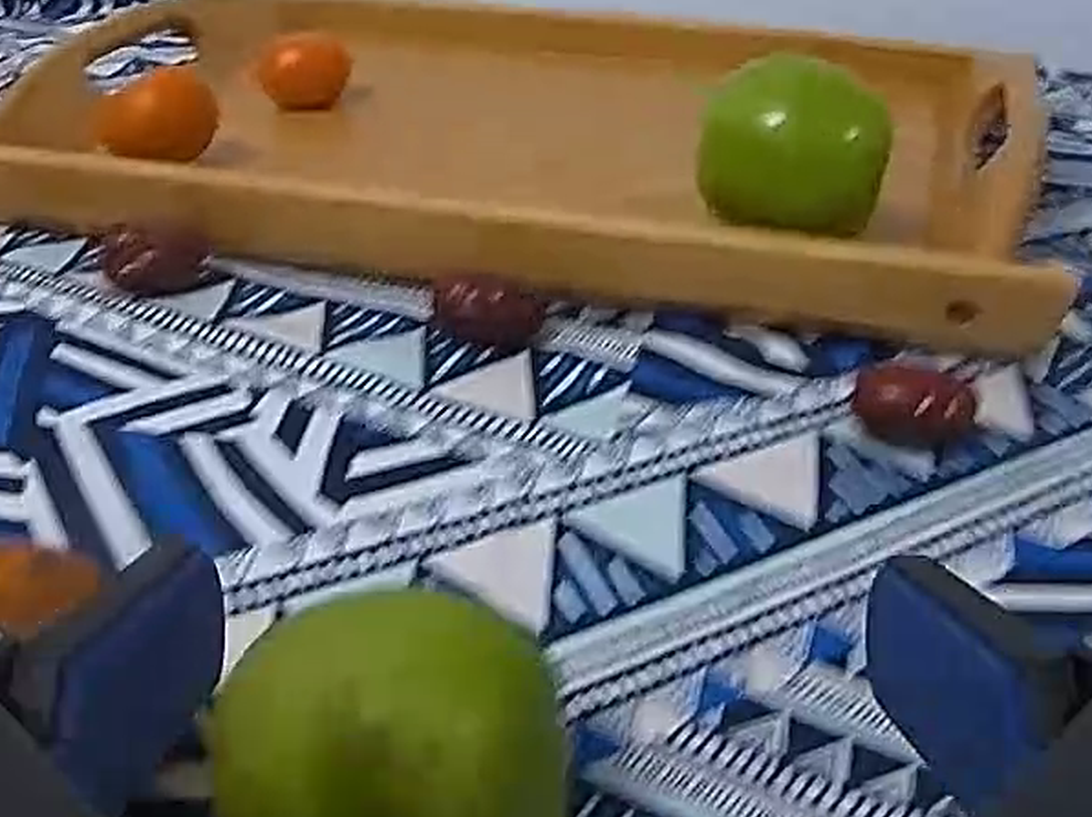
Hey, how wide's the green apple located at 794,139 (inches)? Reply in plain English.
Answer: The width across the green apple located at 794,139 works out to 2.1 in.
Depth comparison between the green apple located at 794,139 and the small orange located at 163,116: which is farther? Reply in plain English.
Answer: Between the green apple located at 794,139 and the small orange located at 163,116, the one lying at greater depth is the small orange.
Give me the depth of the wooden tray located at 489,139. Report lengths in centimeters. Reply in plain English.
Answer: The camera sees the wooden tray located at 489,139 at a depth of 49.7 cm.
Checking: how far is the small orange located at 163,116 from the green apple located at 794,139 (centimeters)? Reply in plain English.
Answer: Straight-line distance, the small orange located at 163,116 to the green apple located at 794,139: 20.7 cm.
